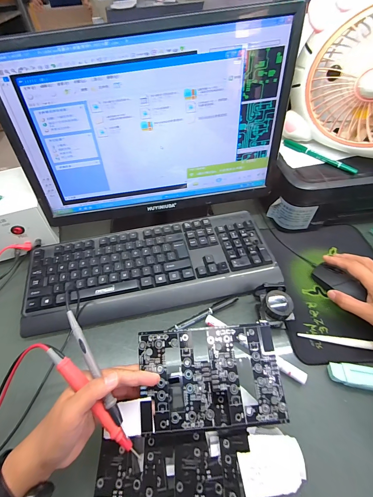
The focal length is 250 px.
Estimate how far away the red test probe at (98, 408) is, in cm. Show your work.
Edges: (50, 347), (141, 462)
Real size ≈ 15.4 cm
Apparent size = √((141 - 50)² + (462 - 347)²) = 147 px
Distance from the camera = focal length × real size / apparent size = 250 × 15.4 / 147 = 26.2 cm
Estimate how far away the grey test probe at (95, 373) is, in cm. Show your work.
Edges: (69, 309), (120, 426)
Real size ≈ 14.3 cm
Apparent size = √((120 - 69)² + (426 - 309)²) = 128 px
Distance from the camera = focal length × real size / apparent size = 250 × 14.3 / 128 = 27.9 cm
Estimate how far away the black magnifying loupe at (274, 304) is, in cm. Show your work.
Edges: (274, 286), (274, 327)
Real size ≈ 6.2 cm
Apparent size = 327 - 286 = 41 px
Distance from the camera = focal length × real size / apparent size = 250 × 6.2 / 41 = 37.8 cm
